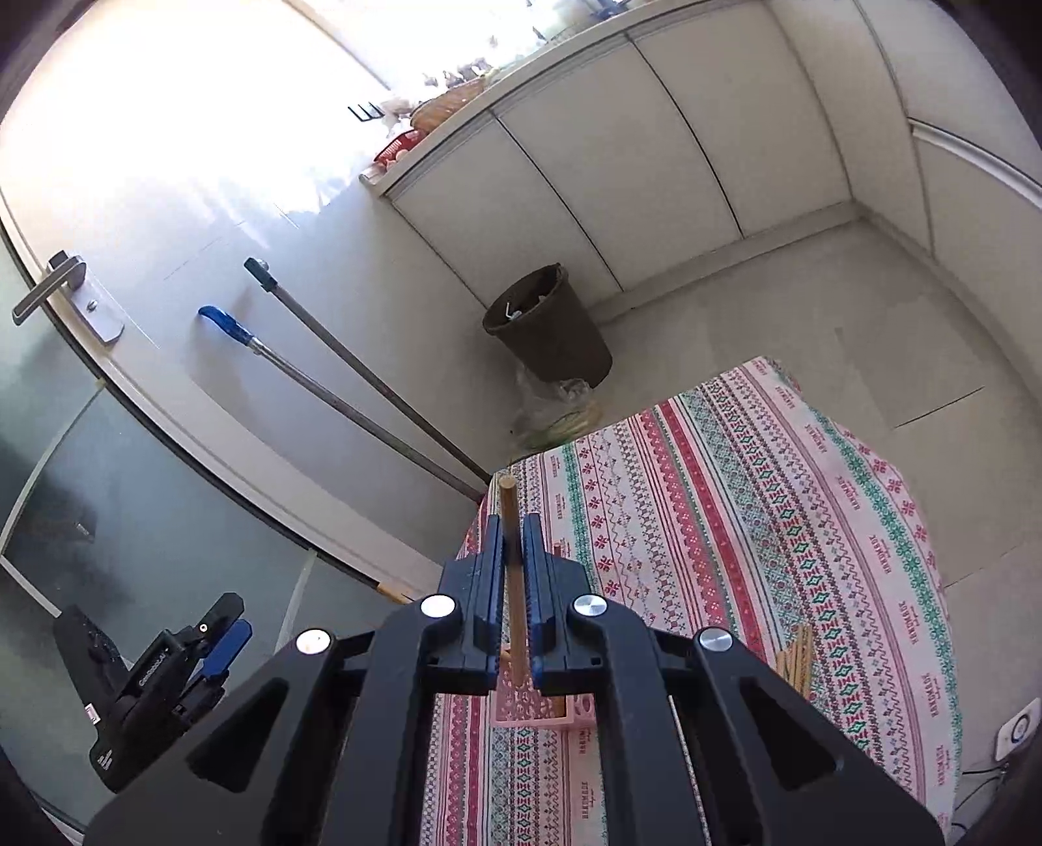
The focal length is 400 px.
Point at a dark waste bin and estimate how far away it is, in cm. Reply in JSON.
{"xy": [555, 339], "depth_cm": 95.1}
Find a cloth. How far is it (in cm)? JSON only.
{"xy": [729, 506], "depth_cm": 35.5}
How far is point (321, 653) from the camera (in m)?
0.062
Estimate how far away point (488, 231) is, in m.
1.032
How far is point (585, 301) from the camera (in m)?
1.159
